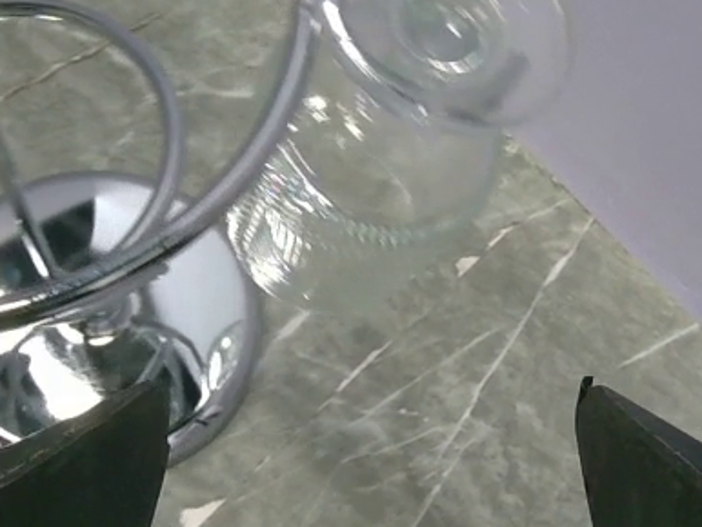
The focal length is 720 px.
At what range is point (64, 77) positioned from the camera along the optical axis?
39.1cm

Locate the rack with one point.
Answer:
[73, 317]

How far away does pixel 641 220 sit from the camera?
422mm

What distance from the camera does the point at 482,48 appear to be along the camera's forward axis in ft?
1.403

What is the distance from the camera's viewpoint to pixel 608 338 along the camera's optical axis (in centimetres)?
40.6

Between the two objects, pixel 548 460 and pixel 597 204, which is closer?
pixel 548 460

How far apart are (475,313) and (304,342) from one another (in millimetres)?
97

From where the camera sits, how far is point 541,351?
393 millimetres

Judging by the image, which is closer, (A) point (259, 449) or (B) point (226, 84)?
(A) point (259, 449)

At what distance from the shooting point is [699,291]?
0.419 m

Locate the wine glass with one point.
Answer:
(410, 117)

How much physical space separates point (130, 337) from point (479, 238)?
0.651 ft

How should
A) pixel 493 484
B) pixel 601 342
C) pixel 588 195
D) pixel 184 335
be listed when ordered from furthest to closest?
1. pixel 588 195
2. pixel 601 342
3. pixel 493 484
4. pixel 184 335

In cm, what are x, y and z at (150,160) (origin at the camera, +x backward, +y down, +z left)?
(-38.3, -5.3, 10.4)

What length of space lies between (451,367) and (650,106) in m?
0.175

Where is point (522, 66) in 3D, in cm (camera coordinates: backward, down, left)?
(-41.1, -11.2, -9.9)

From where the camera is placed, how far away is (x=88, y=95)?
1.279ft

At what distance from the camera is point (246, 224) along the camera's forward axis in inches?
14.97

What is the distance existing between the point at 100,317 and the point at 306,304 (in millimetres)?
100
